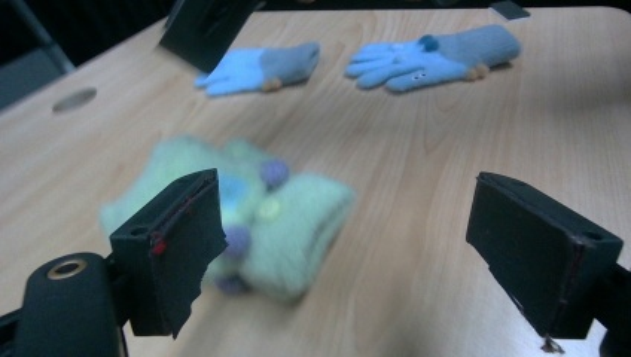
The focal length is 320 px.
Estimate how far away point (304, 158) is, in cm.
22.3
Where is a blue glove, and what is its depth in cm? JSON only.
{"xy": [411, 64], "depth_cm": 26.8}
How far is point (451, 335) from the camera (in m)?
0.131
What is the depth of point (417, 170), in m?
0.198
